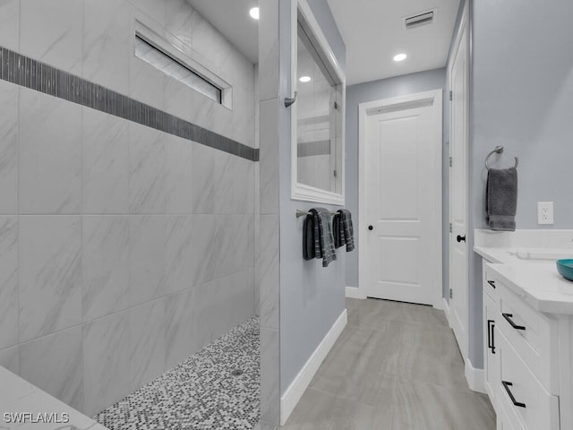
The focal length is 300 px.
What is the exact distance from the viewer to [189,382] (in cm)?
186

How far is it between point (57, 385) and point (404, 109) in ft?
12.5

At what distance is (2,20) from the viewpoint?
1.23 meters

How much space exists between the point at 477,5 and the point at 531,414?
2.05 metres

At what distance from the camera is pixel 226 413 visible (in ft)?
5.08

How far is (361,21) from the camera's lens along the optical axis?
255 centimetres

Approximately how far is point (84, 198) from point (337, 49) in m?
2.31

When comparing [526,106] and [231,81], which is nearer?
[526,106]

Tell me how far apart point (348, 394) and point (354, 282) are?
204cm

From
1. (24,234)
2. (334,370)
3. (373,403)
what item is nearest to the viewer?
(24,234)

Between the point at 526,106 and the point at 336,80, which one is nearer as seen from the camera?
the point at 526,106

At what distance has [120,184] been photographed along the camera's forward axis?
1.70 meters

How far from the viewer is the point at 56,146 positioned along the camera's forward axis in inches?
55.1

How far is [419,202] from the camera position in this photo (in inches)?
133

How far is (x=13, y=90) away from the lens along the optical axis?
1.25 meters

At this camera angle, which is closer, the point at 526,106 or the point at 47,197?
the point at 47,197

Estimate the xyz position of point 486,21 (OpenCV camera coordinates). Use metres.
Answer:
(1.16, -1.13, 1.74)

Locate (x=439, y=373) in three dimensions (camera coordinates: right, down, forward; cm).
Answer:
(100, 103, 195)

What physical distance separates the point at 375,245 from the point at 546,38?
241 cm

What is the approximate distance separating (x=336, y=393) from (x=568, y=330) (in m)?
1.35

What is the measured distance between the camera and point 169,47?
2.09 metres

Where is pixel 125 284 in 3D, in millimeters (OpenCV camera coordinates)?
(-929, 401, 1725)

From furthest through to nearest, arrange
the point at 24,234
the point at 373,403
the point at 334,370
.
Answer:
1. the point at 334,370
2. the point at 373,403
3. the point at 24,234
